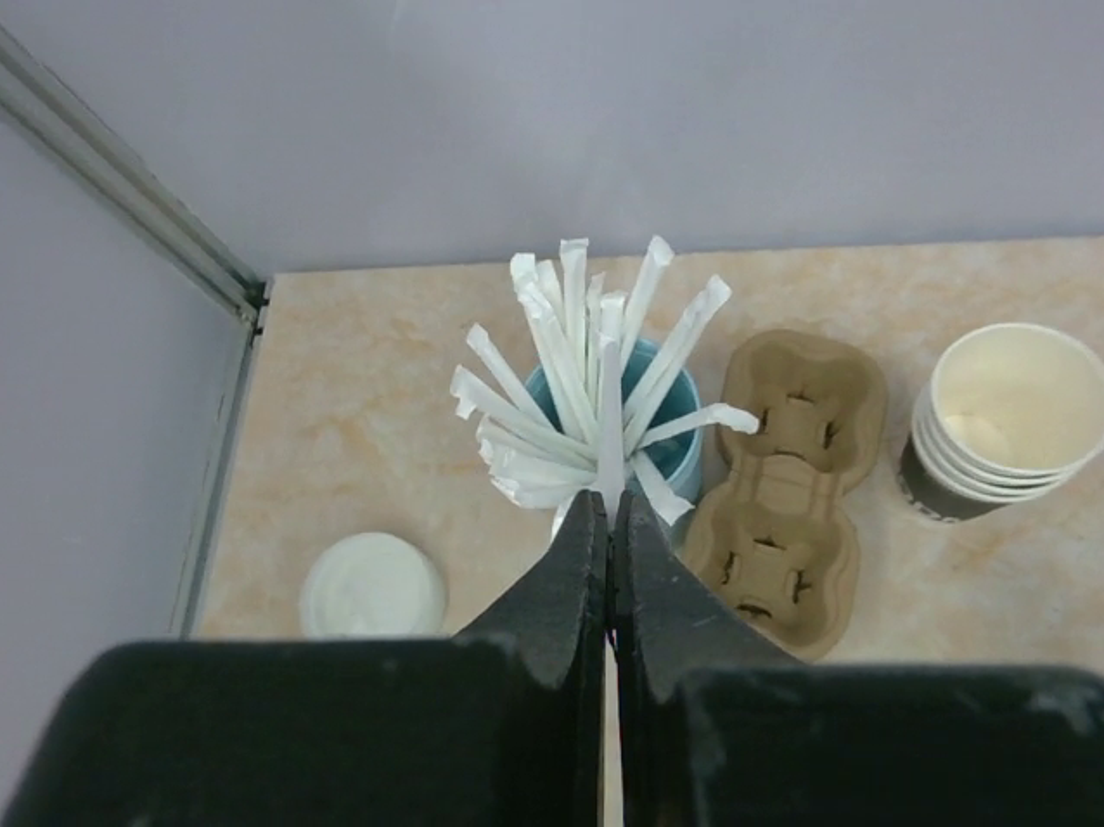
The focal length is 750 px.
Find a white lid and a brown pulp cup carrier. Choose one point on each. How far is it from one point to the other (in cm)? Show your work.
White lid: at (374, 585), depth ~ 51.3 cm
Brown pulp cup carrier: at (772, 551), depth ~ 49.8 cm
Gap in the image plane ~ 27.1 cm
Depth gap = 51.3 - 49.8 = 1.5 cm
Distance = sqrt(gap in the image plane**2 + depth gap**2) = sqrt(27.1**2 + 1.5**2) = 27.1 cm
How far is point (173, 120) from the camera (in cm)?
51.2
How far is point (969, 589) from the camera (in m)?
0.505
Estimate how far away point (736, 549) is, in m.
0.503
